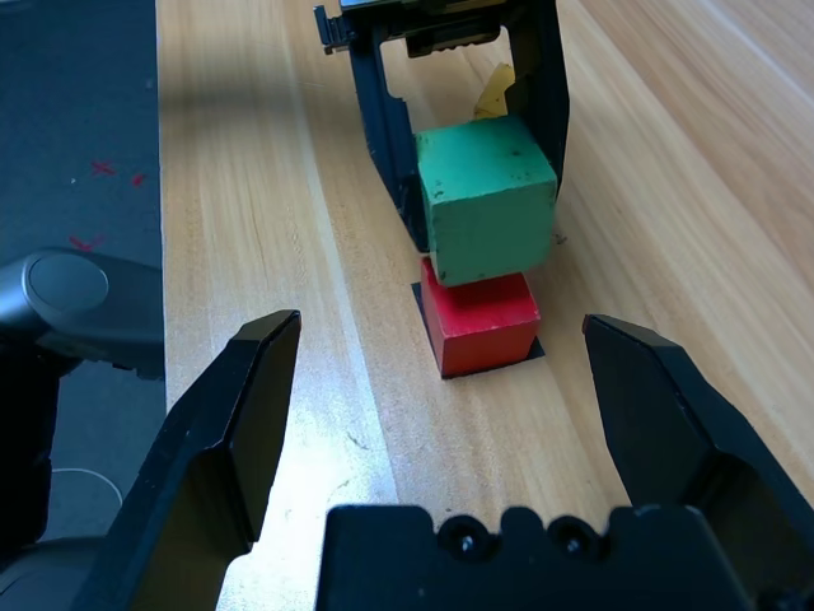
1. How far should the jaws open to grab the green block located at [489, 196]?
4.2 centimeters
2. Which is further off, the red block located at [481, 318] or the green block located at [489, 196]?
the red block
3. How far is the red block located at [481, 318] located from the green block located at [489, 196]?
5.7 centimeters
